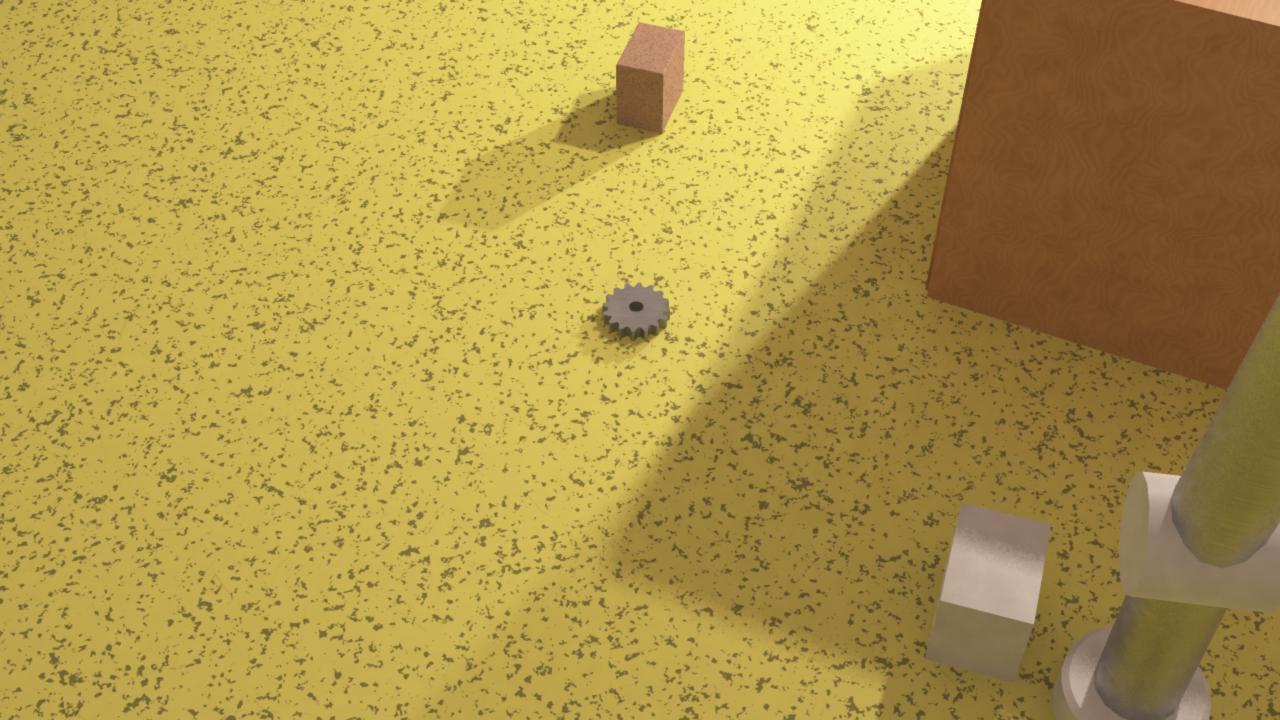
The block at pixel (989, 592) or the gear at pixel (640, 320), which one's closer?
block
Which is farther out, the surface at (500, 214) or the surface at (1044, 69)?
surface at (500, 214)
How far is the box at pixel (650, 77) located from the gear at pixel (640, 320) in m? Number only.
0.235
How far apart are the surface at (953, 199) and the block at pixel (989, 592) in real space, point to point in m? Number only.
0.315
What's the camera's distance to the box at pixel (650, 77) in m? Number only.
1.323
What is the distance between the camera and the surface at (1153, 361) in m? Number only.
1.187
